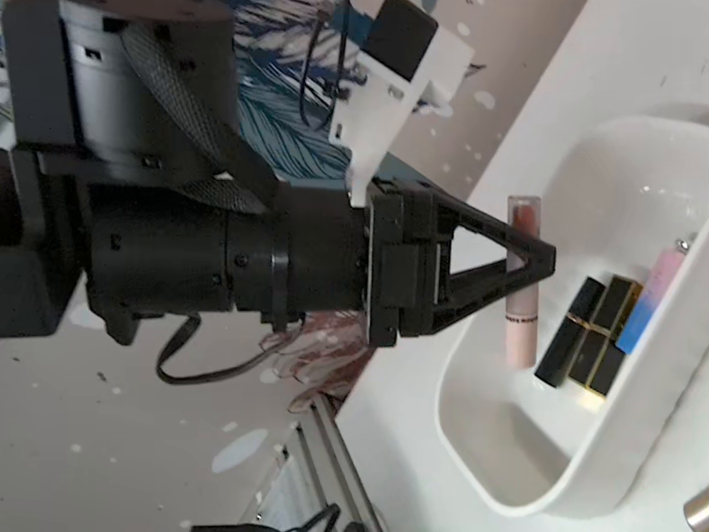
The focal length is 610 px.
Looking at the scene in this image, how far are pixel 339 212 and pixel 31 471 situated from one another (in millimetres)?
558

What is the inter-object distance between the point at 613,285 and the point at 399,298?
0.180 m

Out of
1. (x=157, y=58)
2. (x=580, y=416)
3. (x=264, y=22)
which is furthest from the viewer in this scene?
(x=264, y=22)

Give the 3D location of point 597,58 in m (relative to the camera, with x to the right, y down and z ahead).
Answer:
(0.238, -0.195, 0.567)

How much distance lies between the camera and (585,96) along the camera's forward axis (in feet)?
1.830

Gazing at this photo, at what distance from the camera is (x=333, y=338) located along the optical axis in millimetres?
757

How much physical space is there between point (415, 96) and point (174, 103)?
0.317 feet

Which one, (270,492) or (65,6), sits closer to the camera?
(65,6)

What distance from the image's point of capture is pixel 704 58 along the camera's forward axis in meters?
0.429

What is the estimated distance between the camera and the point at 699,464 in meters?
0.294

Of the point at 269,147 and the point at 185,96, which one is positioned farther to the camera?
the point at 269,147

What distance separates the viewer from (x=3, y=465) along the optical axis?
0.718 m

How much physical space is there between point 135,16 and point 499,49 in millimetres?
539

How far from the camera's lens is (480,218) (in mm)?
293

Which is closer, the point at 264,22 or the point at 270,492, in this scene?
the point at 264,22

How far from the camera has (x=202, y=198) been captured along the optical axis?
0.282 m

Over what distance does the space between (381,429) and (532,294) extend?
1.078 feet

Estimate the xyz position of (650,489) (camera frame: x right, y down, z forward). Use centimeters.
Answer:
(16.8, 12.2, 31.7)

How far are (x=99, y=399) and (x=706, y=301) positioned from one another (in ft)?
2.008

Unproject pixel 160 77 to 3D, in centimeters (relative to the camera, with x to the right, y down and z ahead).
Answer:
(-6.3, -6.2, 25.2)

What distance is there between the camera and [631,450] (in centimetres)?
31.1

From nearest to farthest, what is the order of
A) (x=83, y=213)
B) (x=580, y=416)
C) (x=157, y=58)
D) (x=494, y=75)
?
(x=157, y=58) → (x=83, y=213) → (x=580, y=416) → (x=494, y=75)

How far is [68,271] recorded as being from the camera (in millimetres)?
290
